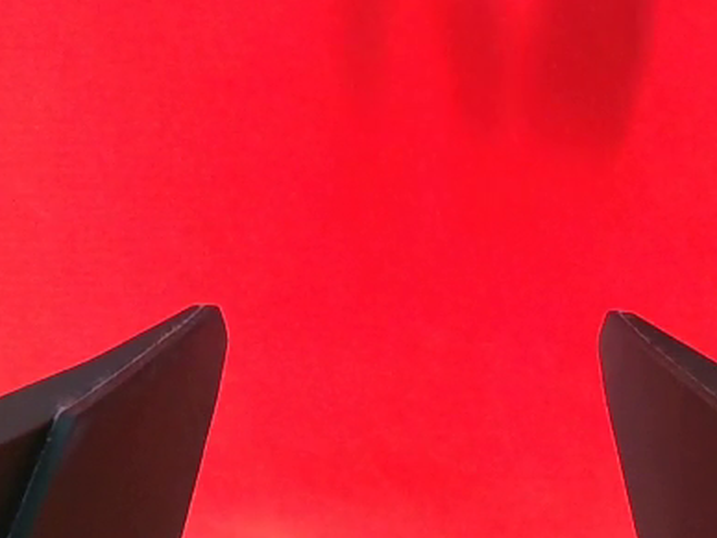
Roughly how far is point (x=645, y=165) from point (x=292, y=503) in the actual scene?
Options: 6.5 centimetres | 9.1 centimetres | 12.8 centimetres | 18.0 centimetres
18.0 centimetres
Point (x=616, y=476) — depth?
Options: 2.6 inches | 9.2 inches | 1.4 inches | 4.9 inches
9.2 inches
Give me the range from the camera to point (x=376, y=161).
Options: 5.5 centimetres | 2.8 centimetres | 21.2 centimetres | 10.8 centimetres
21.2 centimetres
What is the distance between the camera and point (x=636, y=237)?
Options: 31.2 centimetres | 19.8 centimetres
19.8 centimetres
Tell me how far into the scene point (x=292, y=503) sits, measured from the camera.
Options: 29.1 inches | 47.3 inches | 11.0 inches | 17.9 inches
11.0 inches
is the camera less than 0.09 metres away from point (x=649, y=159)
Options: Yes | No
No
